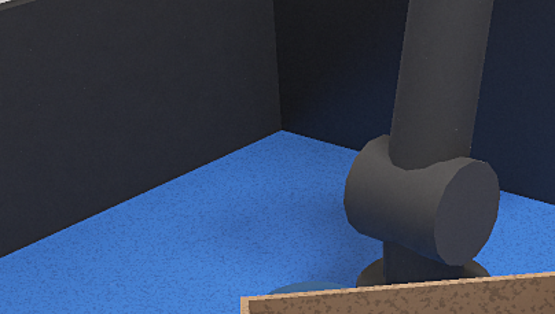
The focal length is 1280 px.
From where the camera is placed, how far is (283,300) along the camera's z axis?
29.63 inches

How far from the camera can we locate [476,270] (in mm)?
1049

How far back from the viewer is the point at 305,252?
3.863 feet

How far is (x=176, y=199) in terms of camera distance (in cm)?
130.7

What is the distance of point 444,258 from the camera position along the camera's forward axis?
0.977 metres

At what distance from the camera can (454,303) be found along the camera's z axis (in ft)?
2.485
